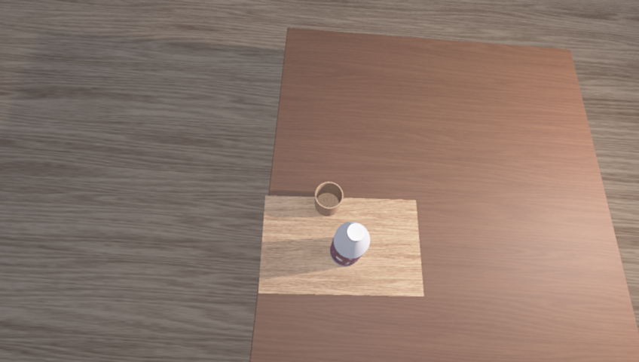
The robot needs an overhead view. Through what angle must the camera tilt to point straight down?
approximately 21 deg
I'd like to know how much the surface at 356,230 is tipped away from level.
approximately 0 deg
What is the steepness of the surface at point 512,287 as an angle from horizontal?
approximately 0 deg
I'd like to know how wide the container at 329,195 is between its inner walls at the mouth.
approximately 0.055 m
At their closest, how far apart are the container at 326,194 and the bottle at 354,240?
approximately 0.049 m
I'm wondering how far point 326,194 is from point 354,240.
approximately 0.228 m
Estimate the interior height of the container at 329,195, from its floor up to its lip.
approximately 0.061 m
